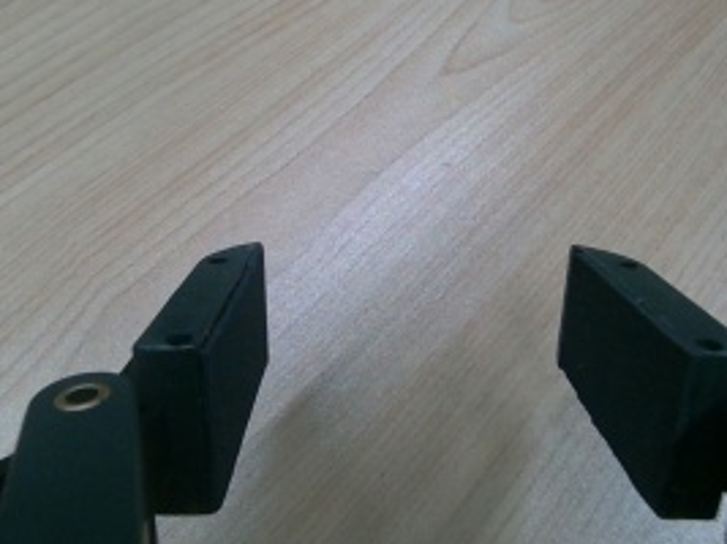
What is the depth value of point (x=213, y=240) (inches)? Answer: 5.4 in
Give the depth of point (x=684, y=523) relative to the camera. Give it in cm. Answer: 10.8 cm
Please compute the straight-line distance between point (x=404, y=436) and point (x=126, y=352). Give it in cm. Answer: 6.0 cm
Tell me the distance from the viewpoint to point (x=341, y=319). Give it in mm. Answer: 127 mm
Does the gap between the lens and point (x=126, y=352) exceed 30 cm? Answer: No
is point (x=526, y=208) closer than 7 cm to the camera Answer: No
